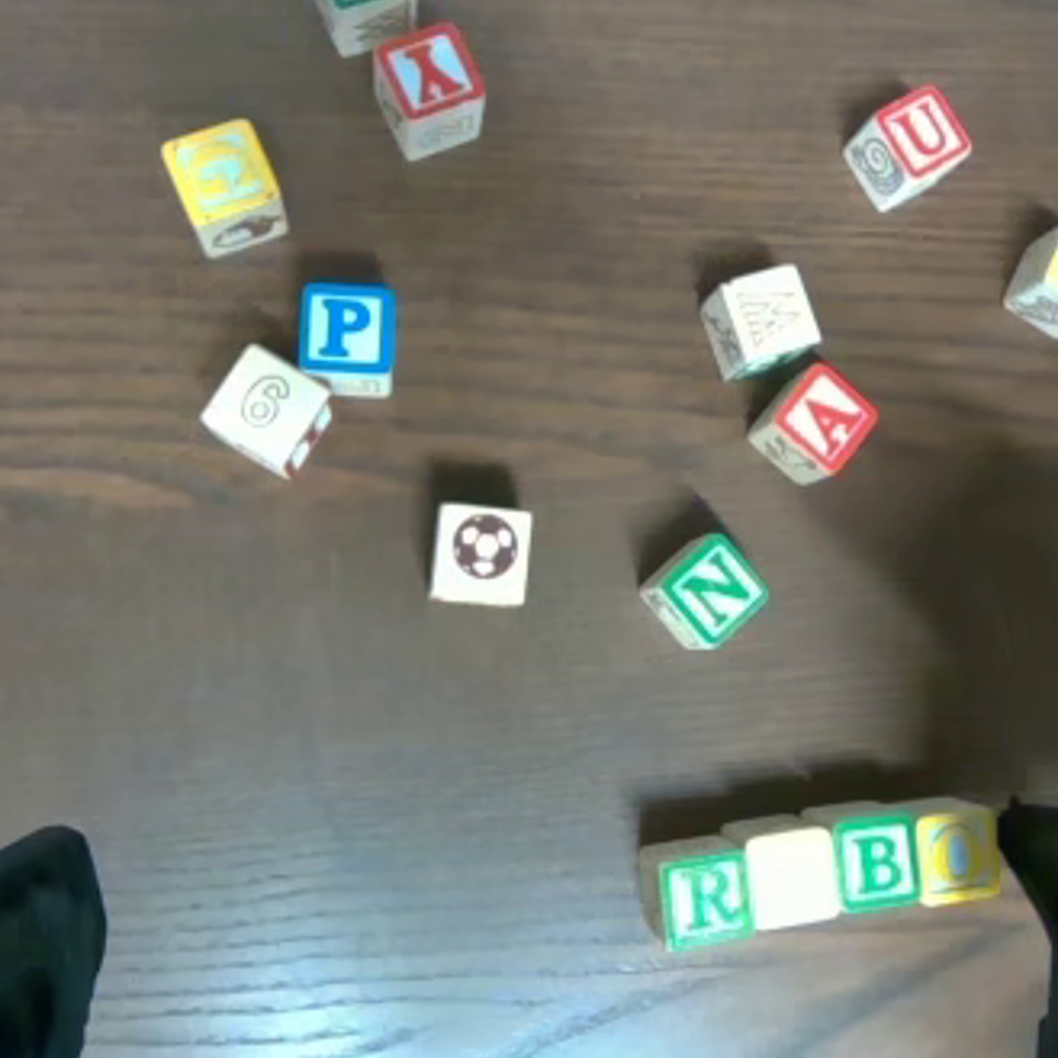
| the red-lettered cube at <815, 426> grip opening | 0.037 m |
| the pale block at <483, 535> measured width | 0.030 m |
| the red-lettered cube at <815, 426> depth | 0.367 m |
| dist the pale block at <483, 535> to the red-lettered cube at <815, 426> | 0.122 m |
